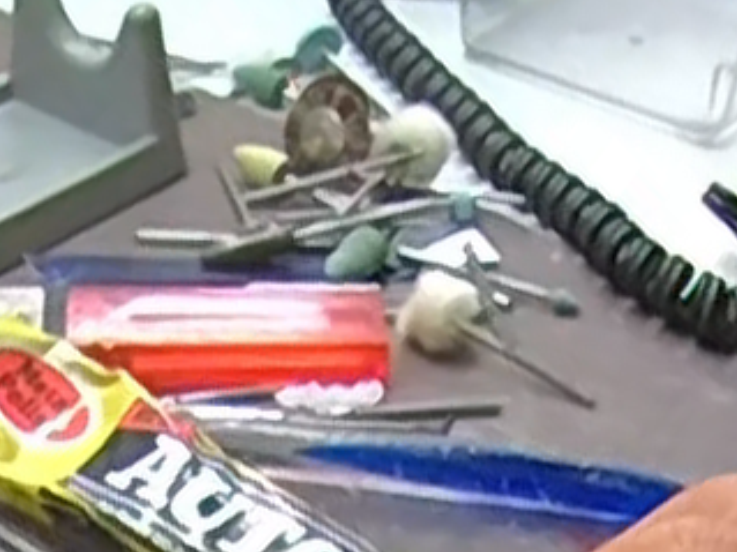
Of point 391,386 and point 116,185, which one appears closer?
point 391,386

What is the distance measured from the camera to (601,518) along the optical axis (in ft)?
0.964

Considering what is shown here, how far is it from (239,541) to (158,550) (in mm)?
13

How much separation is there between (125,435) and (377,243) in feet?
0.322

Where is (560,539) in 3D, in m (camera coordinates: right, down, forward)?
(0.034, 0.047, 0.293)

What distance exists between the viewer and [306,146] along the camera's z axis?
0.394m

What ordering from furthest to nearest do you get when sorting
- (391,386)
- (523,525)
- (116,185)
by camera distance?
(116,185) > (391,386) > (523,525)

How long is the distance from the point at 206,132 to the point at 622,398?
0.134 m

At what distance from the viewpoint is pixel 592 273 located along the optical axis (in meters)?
0.368

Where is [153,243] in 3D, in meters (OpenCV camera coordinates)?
(-0.047, -0.007, 0.365)

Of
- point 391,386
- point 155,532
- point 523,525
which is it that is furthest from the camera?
point 391,386

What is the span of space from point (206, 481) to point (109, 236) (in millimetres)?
112

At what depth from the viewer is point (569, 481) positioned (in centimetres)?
29.4

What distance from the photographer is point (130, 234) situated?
367mm

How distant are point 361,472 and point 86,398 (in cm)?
5.0

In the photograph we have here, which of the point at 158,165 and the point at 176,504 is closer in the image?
the point at 176,504

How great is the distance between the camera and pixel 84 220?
37.0 cm

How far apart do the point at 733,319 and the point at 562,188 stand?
60 millimetres

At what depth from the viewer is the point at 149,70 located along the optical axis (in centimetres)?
37.9

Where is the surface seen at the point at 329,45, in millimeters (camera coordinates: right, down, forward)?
(-11, -63, 448)

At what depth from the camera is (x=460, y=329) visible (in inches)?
13.19

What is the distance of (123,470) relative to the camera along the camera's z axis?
27.1 cm

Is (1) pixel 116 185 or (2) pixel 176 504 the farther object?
(1) pixel 116 185
